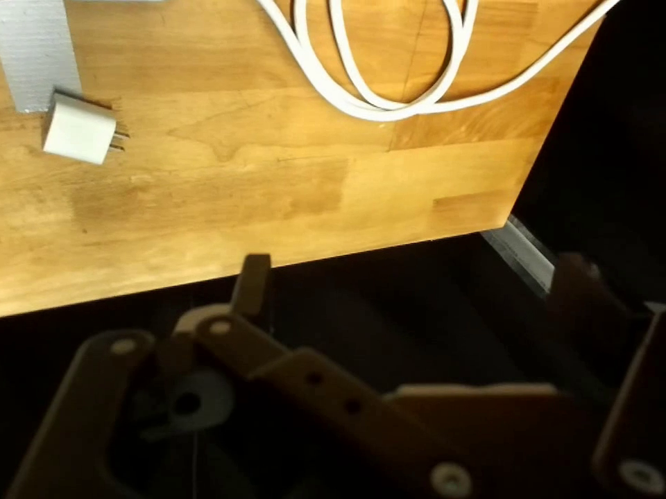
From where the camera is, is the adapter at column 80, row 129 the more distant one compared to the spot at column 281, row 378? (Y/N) Y
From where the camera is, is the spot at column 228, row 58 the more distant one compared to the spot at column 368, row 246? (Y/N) N
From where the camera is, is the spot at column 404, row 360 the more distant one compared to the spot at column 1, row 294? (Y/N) Y
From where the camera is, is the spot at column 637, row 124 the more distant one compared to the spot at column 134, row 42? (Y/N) Y
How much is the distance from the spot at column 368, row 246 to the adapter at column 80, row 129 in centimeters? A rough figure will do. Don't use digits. Thirty-five centimetres
